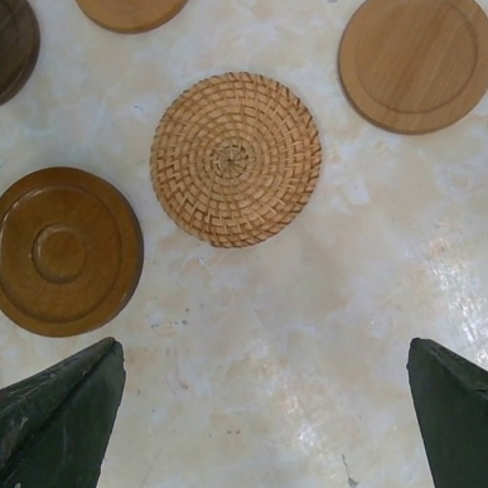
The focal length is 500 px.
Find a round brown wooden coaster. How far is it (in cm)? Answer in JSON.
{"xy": [419, 43], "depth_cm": 28.6}
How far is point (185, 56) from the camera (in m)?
0.314
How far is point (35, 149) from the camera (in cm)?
32.9
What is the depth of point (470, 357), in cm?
28.5
